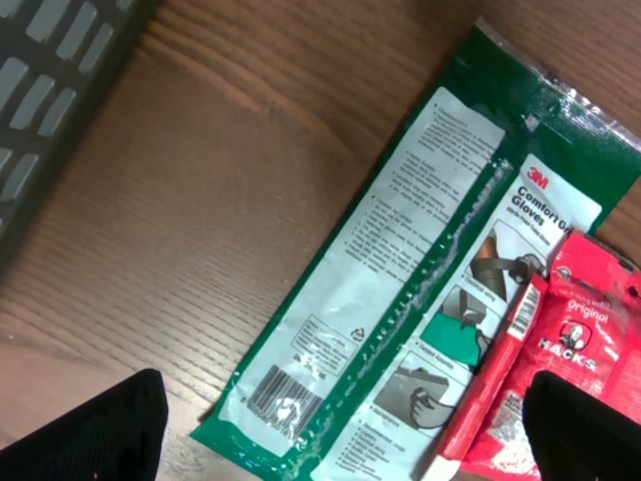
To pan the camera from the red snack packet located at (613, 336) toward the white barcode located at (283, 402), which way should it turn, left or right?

left

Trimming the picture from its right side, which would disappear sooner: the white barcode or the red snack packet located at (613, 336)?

the red snack packet

